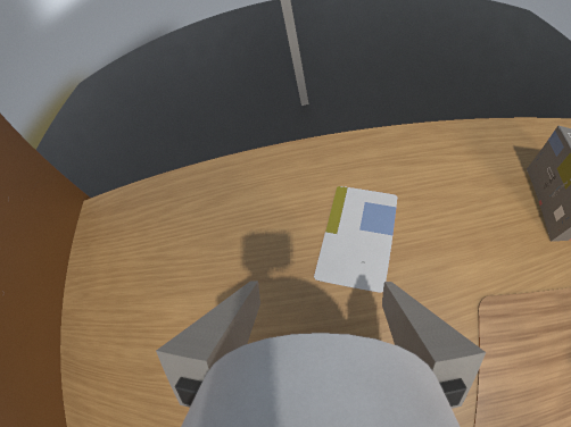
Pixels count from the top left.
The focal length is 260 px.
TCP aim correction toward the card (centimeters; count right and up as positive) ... [2.9, 1.1]
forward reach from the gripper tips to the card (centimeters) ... 6.7
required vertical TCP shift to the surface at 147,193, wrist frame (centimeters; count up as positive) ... 4.6
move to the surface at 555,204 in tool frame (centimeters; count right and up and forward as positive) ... [21.7, 4.6, 4.3]
